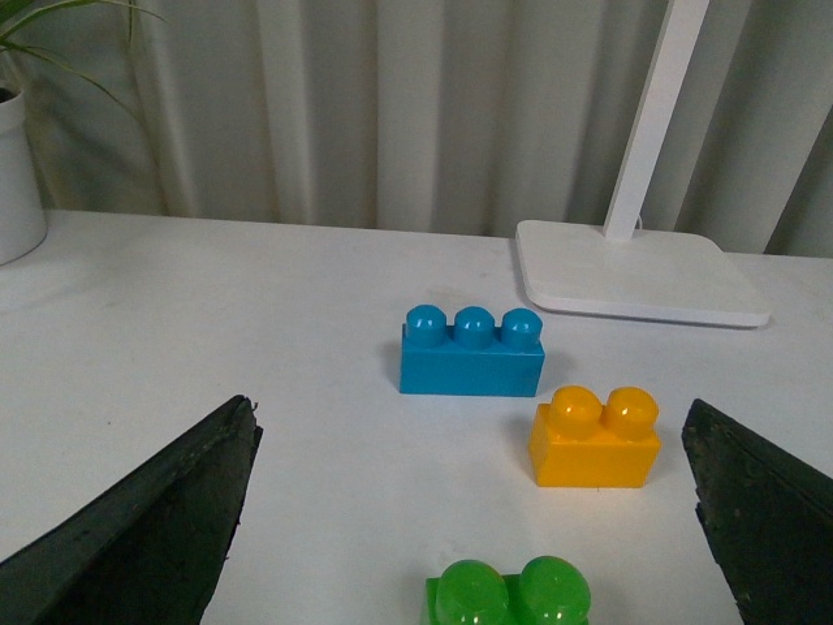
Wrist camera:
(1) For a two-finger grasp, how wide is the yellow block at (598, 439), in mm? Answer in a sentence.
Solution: The yellow block at (598, 439) measures 70 mm across.
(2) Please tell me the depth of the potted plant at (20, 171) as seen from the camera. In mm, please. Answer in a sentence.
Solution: From where the picture was taken, the potted plant at (20, 171) is about 468 mm away.
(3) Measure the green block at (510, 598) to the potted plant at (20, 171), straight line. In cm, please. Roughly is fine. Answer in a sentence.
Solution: The Euclidean distance from the green block at (510, 598) to the potted plant at (20, 171) measures 54 cm.
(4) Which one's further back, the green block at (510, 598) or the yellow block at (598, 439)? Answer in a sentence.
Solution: Between the yellow block at (598, 439) and the green block at (510, 598), the one that lies farther from the camera is the yellow block.
